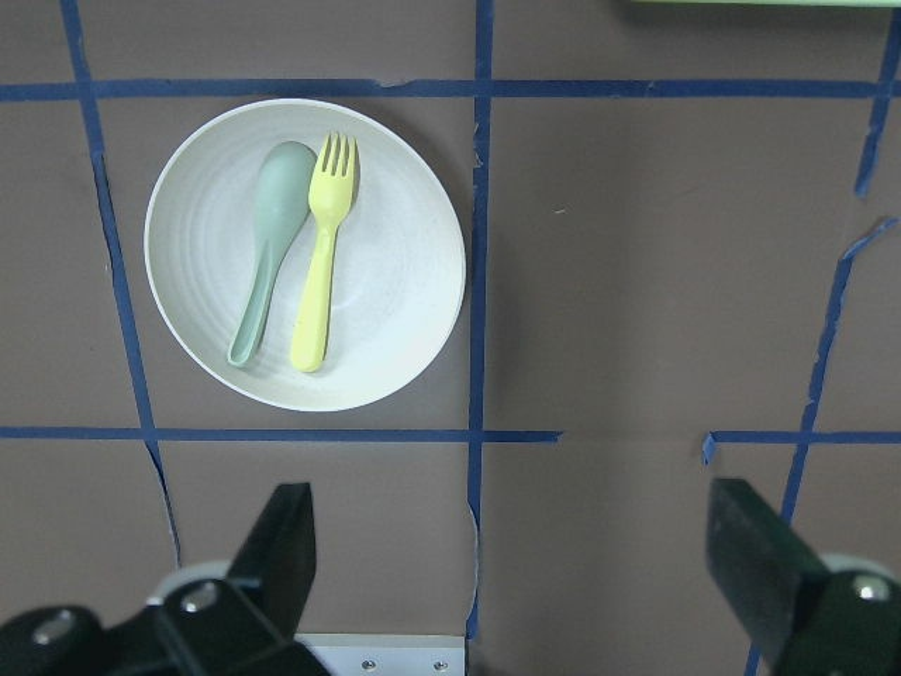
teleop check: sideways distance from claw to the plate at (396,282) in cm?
From here, 6.1 centimeters to the left.
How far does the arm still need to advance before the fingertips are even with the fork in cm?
26.8 centimeters more.
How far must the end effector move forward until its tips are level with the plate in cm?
28.0 centimeters or so.
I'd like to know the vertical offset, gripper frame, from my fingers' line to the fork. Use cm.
About 2.7 centimeters up.
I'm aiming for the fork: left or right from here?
Left, judging by the image.
